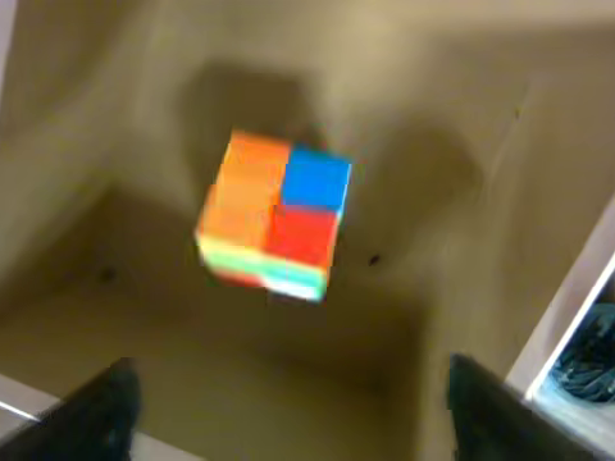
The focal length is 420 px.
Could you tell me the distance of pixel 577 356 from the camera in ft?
0.67

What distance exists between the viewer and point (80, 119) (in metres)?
0.17

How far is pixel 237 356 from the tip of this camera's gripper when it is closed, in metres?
0.13

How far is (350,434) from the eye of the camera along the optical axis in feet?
0.62

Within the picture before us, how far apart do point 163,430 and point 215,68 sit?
0.542 ft

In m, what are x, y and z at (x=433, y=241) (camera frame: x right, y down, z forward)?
(0.064, 0.006, 0.218)

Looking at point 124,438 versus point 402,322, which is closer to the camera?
point 124,438

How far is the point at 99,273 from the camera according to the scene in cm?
23.0

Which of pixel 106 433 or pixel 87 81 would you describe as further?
pixel 87 81

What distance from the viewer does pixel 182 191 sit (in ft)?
0.72

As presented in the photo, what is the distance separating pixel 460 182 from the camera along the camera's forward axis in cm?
21.0

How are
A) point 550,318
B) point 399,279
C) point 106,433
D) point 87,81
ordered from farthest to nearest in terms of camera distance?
point 399,279
point 87,81
point 550,318
point 106,433

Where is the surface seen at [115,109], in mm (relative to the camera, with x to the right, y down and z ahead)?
(-92, -58, 194)

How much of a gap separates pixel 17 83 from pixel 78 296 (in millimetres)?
118

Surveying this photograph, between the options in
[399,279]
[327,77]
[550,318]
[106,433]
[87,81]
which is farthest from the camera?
[399,279]

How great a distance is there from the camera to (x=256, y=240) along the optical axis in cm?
16.3

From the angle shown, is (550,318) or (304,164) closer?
(550,318)

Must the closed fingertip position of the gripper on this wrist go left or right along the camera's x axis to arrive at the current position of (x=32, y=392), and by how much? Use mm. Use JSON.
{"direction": "left", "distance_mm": 92}

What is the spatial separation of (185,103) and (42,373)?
13.9cm

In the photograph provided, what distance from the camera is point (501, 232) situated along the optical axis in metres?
0.17

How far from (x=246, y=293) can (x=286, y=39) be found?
0.438 feet

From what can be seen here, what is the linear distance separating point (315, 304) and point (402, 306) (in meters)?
0.05

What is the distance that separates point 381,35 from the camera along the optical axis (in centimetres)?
19.7

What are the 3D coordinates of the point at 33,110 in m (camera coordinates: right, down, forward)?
(-0.097, -0.043, 0.141)

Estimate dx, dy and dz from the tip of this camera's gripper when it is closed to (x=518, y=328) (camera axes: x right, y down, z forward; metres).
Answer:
(0.074, -0.003, 0.042)

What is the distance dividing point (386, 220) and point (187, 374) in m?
0.12

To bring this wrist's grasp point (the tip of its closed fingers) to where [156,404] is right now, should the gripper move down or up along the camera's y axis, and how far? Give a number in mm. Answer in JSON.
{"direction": "down", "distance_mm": 35}
